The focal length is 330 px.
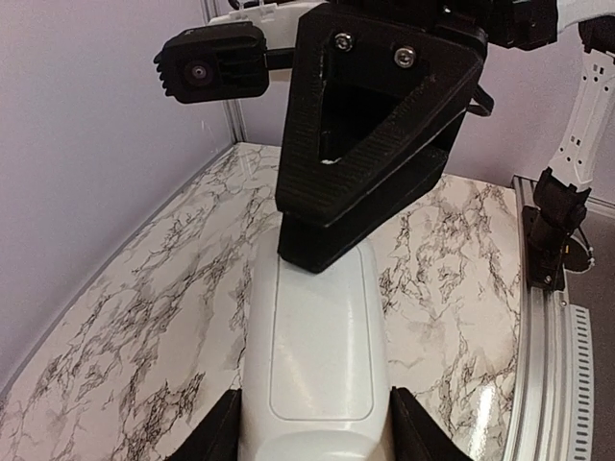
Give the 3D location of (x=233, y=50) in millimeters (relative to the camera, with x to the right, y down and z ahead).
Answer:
(-36, -84, 126)

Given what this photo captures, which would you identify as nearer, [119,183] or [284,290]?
[284,290]

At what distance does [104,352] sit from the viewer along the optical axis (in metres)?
0.41

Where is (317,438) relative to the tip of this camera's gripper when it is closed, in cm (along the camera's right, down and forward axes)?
(0.0, -0.3, -2.3)

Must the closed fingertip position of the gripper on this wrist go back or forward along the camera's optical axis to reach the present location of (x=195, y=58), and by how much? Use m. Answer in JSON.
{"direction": "forward", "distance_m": 0.036}

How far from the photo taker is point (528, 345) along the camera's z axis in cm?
35.8

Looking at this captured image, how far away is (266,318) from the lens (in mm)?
93

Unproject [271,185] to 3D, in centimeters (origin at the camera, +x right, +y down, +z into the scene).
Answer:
(-8.8, -10.8, 67.4)

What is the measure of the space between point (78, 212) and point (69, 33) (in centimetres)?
33.2

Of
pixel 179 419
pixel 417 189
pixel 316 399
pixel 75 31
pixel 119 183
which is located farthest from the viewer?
pixel 119 183

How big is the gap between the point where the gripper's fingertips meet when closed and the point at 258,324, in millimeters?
32

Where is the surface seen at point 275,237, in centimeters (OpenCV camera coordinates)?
(-1.3, 0.0, 11.0)

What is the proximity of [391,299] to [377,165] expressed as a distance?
391mm

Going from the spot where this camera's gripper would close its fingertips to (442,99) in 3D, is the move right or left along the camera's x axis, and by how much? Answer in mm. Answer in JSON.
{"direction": "right", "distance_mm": 36}

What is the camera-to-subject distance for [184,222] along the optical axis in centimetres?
61.8

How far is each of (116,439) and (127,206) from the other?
460 millimetres

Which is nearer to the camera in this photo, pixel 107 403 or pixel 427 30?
pixel 427 30

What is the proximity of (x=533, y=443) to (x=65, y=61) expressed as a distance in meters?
0.88

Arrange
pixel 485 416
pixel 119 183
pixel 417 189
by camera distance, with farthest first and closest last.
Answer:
pixel 119 183 > pixel 485 416 > pixel 417 189

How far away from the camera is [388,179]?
0.11 metres

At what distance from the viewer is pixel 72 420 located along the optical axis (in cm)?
32.6

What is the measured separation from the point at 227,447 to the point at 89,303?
1.853 ft

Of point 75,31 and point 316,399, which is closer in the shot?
point 316,399

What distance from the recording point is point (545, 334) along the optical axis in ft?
1.19

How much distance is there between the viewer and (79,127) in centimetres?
45.9

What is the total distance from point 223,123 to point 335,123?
2.559 ft

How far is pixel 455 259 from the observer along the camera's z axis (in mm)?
483
